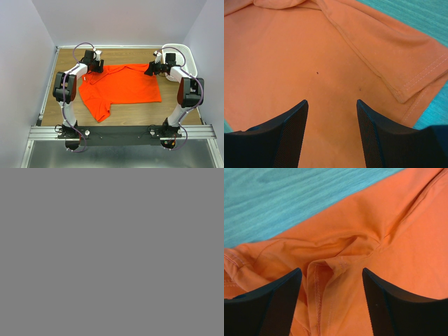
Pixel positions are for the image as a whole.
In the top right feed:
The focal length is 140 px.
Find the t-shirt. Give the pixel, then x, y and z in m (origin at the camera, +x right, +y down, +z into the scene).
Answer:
(294, 52), at (-0.080, -0.061, 0.259)

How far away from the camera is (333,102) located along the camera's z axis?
0.23 metres

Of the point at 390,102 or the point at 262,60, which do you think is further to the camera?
the point at 262,60

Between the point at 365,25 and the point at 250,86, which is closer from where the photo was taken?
the point at 365,25

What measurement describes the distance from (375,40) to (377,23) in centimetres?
2.5

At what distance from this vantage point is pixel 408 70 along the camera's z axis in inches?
7.51

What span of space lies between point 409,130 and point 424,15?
19.1 cm

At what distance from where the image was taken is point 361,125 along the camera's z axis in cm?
12.8

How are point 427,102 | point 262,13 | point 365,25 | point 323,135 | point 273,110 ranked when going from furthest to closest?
1. point 262,13
2. point 273,110
3. point 323,135
4. point 365,25
5. point 427,102

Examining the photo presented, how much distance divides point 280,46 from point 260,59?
56 mm

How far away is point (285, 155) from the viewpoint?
3.39 inches

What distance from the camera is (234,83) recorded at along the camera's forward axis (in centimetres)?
31.0

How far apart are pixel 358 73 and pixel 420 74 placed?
8.4cm

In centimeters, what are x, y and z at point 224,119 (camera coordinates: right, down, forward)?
(-25.8, 8.0, 31.5)

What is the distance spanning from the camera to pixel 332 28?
235mm

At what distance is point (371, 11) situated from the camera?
20.9 cm

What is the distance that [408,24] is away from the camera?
0.645ft

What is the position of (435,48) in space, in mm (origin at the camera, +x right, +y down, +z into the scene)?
(128, -48, 177)
